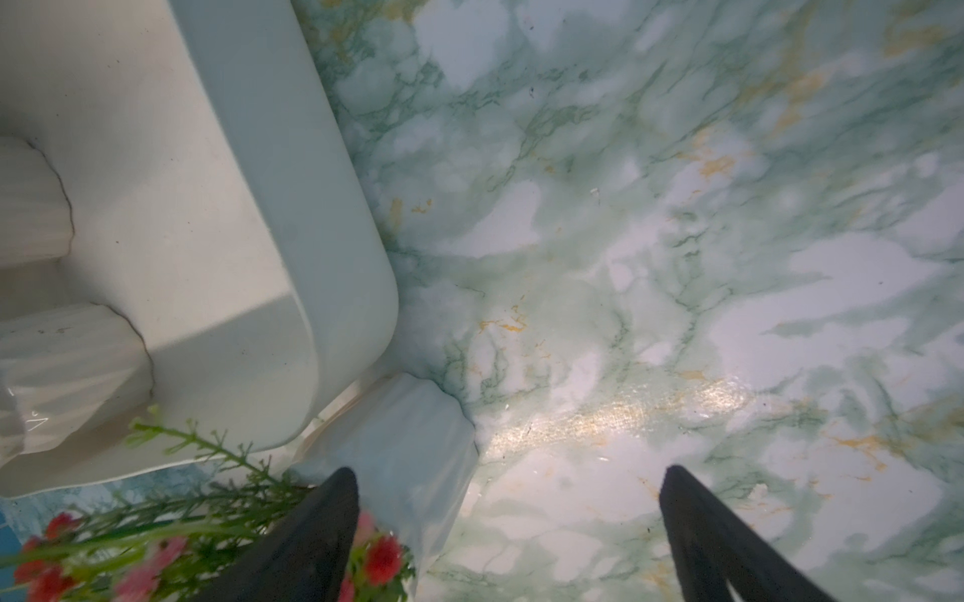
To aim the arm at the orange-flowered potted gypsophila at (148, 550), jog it ten centimetres to the left and two centimetres down.
